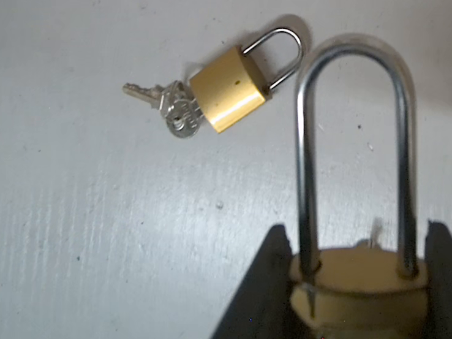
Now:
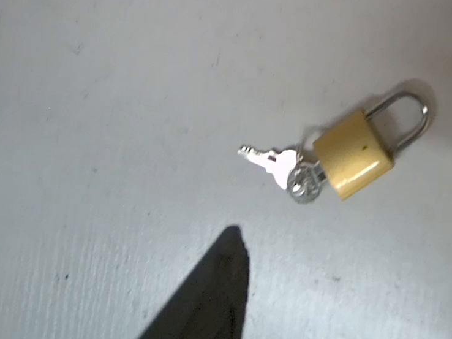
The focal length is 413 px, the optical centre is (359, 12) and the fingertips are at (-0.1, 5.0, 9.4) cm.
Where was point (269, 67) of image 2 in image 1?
[150, 4]
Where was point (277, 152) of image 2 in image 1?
[161, 89]
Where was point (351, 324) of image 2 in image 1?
[233, 247]
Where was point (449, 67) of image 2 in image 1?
[326, 2]
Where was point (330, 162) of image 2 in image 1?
[205, 97]
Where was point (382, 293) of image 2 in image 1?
[262, 219]
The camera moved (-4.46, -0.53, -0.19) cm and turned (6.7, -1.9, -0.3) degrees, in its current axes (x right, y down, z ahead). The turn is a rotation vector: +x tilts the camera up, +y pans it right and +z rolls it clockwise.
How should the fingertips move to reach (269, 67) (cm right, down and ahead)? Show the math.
In image 1: (150, 4)
Lens distortion: small
With the camera's turn undone = (150, 4) rotated by (-6.7, 1.9, 0.3) degrees = (166, 51)
Shift in x = 166 - 269 = -103 px
Pixels from centre = 166 - 359 = -193 px
Depth = (focal length · move right - pixels from centre · move ahead) / shift = (413 · (-4.46) - (-193) · (-0.19)) / (-103) = (-1841.98 - 36.67) / (-103) = -1878.65 / (-103) = 18.2 cm
Right of the camera = (x - centre x) · depth / focal length = (269 - 359) · 18.2 / 413 = -4.0 cm
Down from the camera = (y - centre y) · depth / focal length = (67 - 12) · 18.2 / 413 = 2.4 cm
From the fingertips = (right, down, depth) - fingertips = (-4.0, 2.4, 18.2) - (-0.1, 5.0, 9.4) = (-3.9, -2.6, 8.8) cm
Between the fingers? no
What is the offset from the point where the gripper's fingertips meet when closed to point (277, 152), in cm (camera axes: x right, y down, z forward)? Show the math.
In image 1: (161, 89)
Lens distortion: small
With the camera's turn undone = (161, 89) rotated by (-6.7, 1.9, 0.3) degrees = (172, 138)
Shift in x = 172 - 277 = -105 px
Pixels from centre = 172 - 359 = -187 px
Depth = (focal length · move right - pixels from centre · move ahead) / shift = (413 · (-4.46) - (-187) · (-0.19)) / (-105) = (-1841.98 - 35.53) / (-105) = -1877.51 / (-105) = 17.9 cm
Right of the camera ≈ -3.6 cm
Down from the camera ≈ 5.7 cm
From the fingertips = (right, down, depth) - fingertips = (-3.6, 5.7, 17.9) - (-0.1, 5.0, 9.4) = (-3.5, 0.7, 8.5) cm
Between the fingers? no
